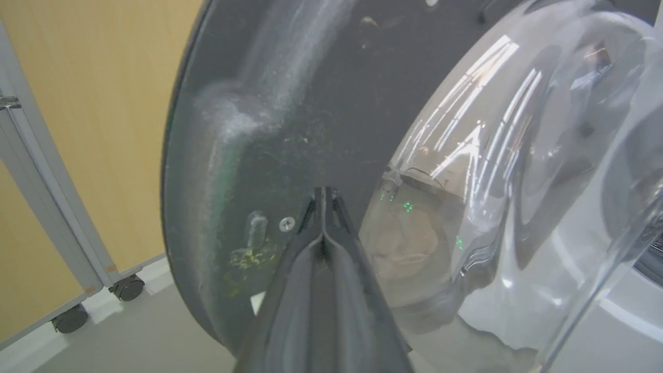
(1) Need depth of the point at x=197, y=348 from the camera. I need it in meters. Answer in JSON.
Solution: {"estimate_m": 0.547}
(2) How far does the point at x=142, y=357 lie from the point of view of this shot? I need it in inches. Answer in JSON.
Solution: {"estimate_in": 20.7}
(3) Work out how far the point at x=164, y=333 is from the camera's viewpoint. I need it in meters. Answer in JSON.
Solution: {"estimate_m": 0.575}
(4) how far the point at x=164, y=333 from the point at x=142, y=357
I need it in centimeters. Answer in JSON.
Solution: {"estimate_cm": 6.0}
